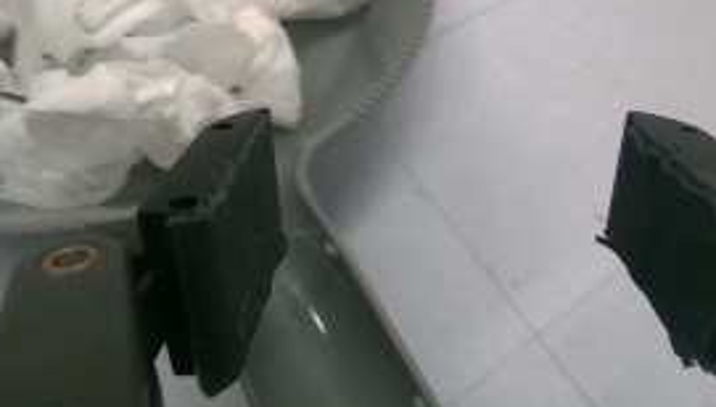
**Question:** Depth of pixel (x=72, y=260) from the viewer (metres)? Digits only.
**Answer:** 0.076

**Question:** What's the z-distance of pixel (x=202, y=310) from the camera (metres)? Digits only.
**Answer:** 0.078

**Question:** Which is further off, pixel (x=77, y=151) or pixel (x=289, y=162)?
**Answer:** pixel (x=289, y=162)

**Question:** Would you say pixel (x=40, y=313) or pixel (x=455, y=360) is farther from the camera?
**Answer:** pixel (x=455, y=360)

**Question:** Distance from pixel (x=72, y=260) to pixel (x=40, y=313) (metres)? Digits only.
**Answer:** 0.011

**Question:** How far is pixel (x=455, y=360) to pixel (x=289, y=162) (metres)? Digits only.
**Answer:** 0.067

